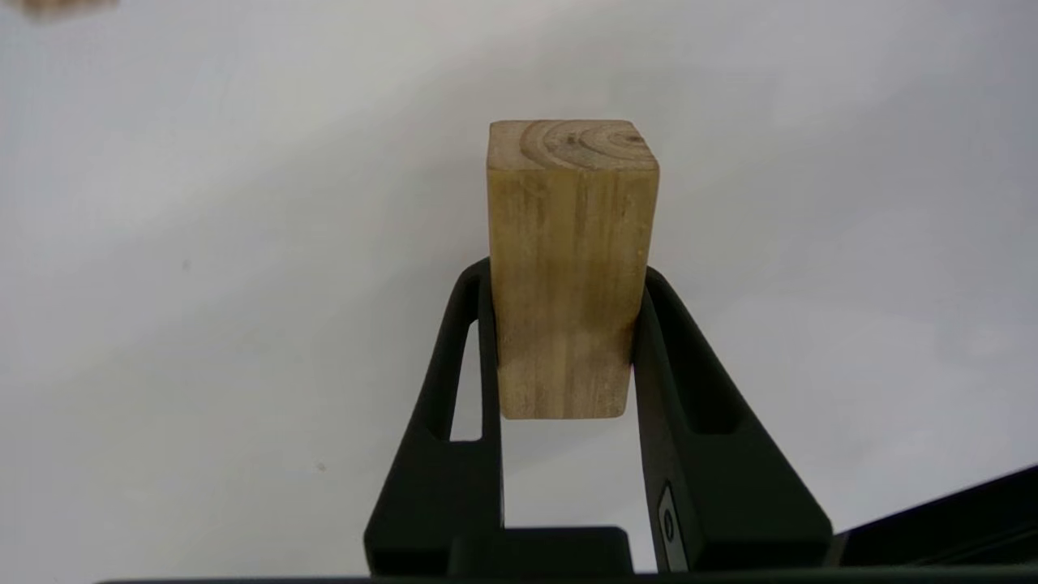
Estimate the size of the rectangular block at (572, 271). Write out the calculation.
Physical size ≈ 6.4 cm
Opposite edges: (572, 120), (572, 418)
Size in pixels = 418 − 120 = 298 px
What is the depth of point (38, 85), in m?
0.14
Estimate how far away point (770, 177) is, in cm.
16.2
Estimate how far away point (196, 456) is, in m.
0.19
